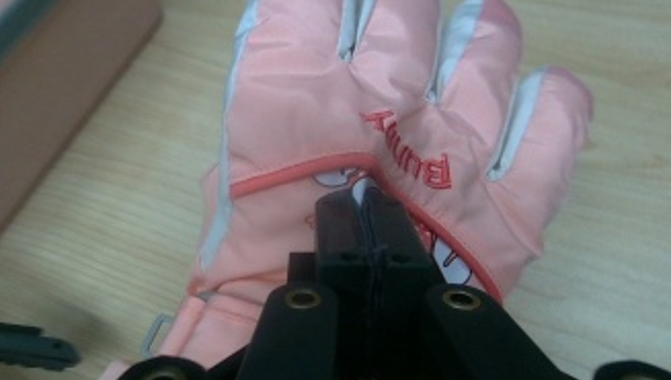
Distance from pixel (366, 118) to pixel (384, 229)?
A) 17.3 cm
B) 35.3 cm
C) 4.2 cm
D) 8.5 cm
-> C
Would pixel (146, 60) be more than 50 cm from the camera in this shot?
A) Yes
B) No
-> B
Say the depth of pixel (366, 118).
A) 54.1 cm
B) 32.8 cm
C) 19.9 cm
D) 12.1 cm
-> D
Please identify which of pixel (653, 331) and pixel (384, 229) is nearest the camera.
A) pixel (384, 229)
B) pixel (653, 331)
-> A
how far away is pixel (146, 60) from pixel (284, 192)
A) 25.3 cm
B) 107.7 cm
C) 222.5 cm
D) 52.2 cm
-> A
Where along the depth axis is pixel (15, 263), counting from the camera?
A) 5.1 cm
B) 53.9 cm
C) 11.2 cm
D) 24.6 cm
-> D
